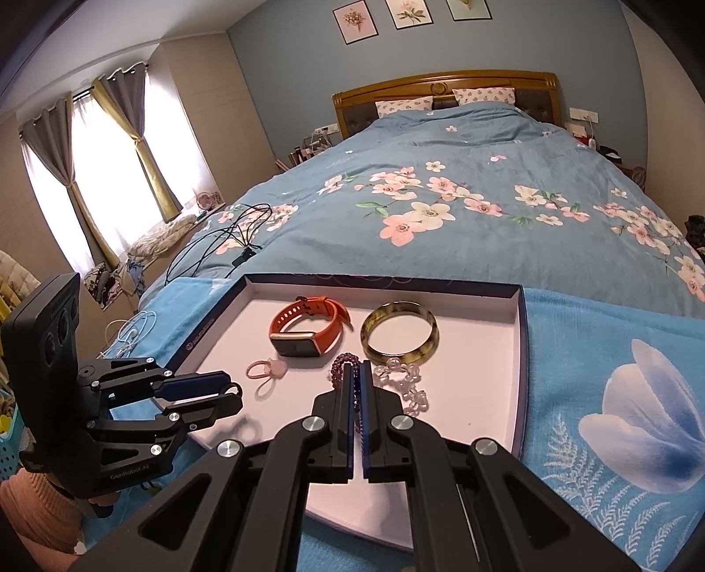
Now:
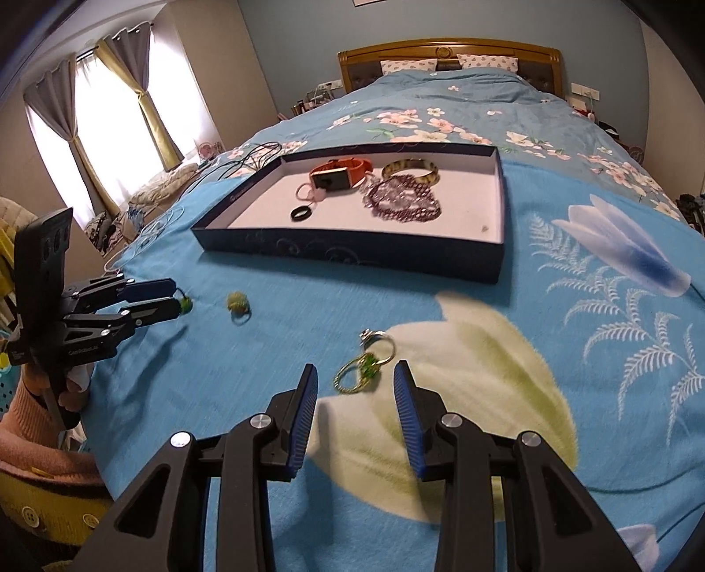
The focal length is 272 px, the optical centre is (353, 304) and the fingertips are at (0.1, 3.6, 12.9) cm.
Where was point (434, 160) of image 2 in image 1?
[432, 306]
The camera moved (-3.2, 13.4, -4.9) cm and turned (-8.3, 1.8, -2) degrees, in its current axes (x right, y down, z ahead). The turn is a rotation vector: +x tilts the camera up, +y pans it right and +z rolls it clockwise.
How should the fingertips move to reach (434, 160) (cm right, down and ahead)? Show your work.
Same point in image 1: (432, 306)
Lens distortion: too large to triangulate
Estimated depth ≈ 26.8 cm
Right of the camera ≈ 9.1 cm
Down from the camera ≈ -16.5 cm
Offset = (right, down, depth) − fingertips = (9.1, -16.5, 26.8) − (0.1, 3.6, 12.9) = (9.0, -20.1, 13.9) cm
Between the fingers? no
